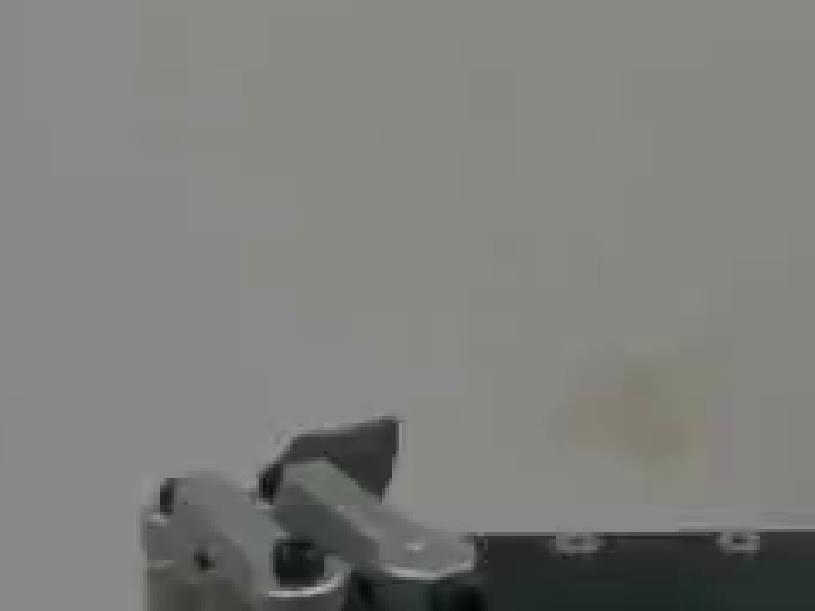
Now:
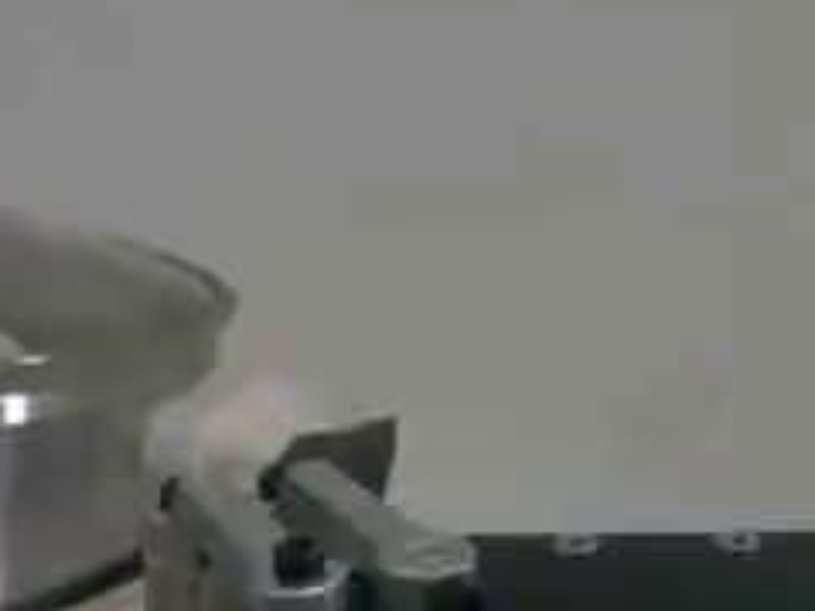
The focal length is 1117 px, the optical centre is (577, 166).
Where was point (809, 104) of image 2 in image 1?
[473, 354]
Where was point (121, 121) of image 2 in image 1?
out of view
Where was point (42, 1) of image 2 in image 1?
out of view
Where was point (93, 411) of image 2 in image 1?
out of view
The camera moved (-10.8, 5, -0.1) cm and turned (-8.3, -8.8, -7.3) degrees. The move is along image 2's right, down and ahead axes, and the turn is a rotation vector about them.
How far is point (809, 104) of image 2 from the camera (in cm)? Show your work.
Same point in image 1: (473, 354)
Lens distortion: small
Without the rotation = (473, 354) rotated by (8.3, 8.8, 7.3) degrees = (633, 187)
Disparity in x = 633 - 809 = -176 px
Pixels from centre = 633 - 577 = 56 px
Depth = (focal length × move right - pixels from centre × move ahead) / disparity = (1117 × (-10.8) - 56 × (-0.1)) / (-176) = (-12063.6 - (-5.6)) / (-176) = -12058 / (-176) = 68.5 cm
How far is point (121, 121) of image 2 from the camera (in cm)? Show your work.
Same point in image 1: out of view, so can't triangulate
Depth ≈ 71.3 cm
